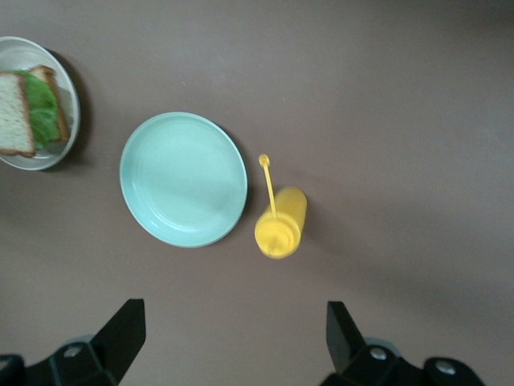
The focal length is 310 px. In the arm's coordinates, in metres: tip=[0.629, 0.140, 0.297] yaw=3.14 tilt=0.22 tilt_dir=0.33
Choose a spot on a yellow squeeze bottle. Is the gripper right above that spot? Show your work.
Yellow squeeze bottle: at (279, 227)
Where the gripper would land: (277, 226)
Offset right in the picture ≈ 0.001 m
Offset up in the picture ≈ -0.001 m
Picture right, in the arm's axes = (cos(yaw), sin(yaw)) = (cos(3.14), sin(3.14)) = (-1.000, 0.002)
Picture up, in the arm's axes = (-sin(yaw), cos(yaw)) = (-0.002, -1.000)
Move = offset right · picture right + offset up · picture up = 0.001 · (-1.000, 0.002) + (-0.001) · (-0.002, -1.000) = (-0.001, 0.001) m
Goal = tip + move = (0.629, 0.140) + (-0.001, 0.001) = (0.628, 0.141) m
Length of the move = √((-0.001)² + 0.001²) = 0.001 m
Lined up (within 0.02 m)? 0.001 < 0.02, so yes
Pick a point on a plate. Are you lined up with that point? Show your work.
Plate: at (185, 182)
Where the gripper would land: (277, 226)
Offset right in the picture ≈ -0.160 m
Offset up in the picture ≈ 0.021 m
Picture right, in the arm's axes = (cos(yaw), sin(yaw)) = (cos(3.14), sin(3.14)) = (-1.000, 0.002)
Picture up, in the arm's axes = (-sin(yaw), cos(yaw)) = (-0.002, -1.000)
Move = offset right · picture right + offset up · picture up = -0.160 · (-1.000, 0.002) + 0.021 · (-0.002, -1.000) = (0.160, -0.021) m
Goal = tip + move = (0.629, 0.140) + (0.160, -0.021) = (0.789, 0.119) m
Length of the move = √(0.160² + (-0.021)²) = 0.161 m
Lined up (within 0.02 m)? 0.161 ≥ 0.02, so no
